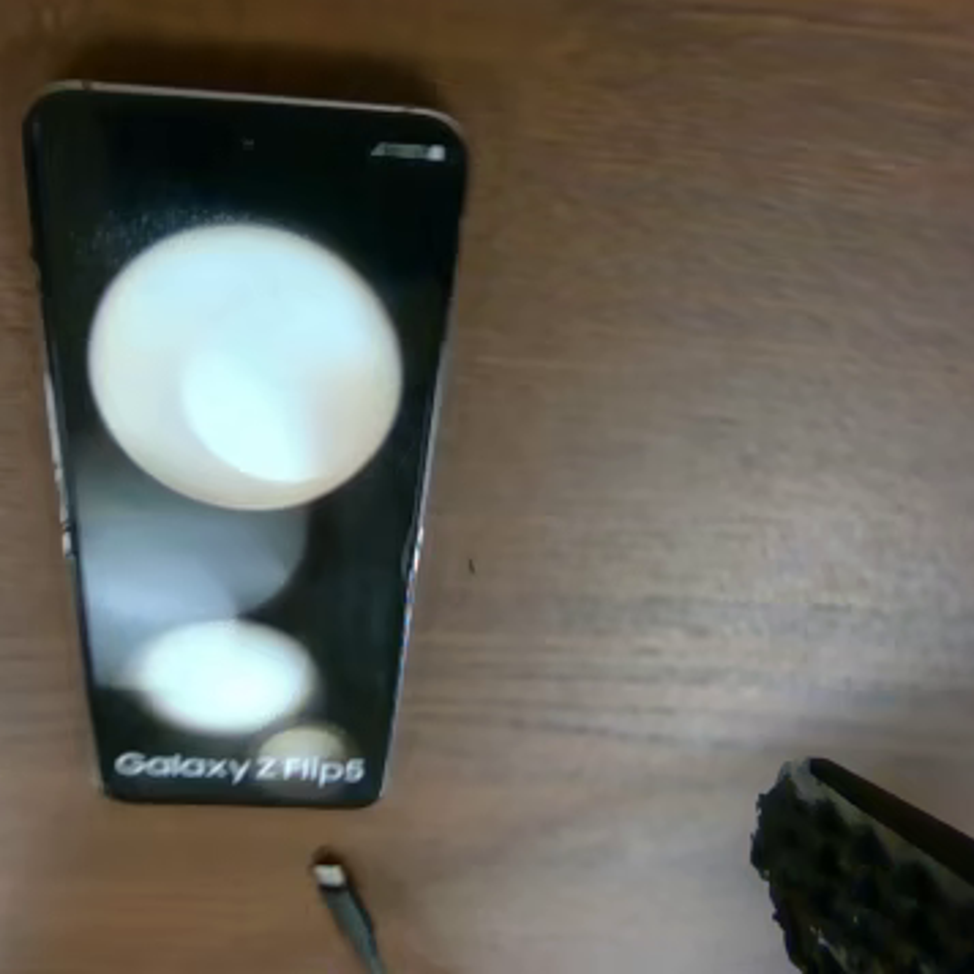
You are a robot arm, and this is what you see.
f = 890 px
the phone located at x=246, y=219 physical width (cm) ... 7.2
lens-to-phone located at x=246, y=219 distance (cm) ... 14.6
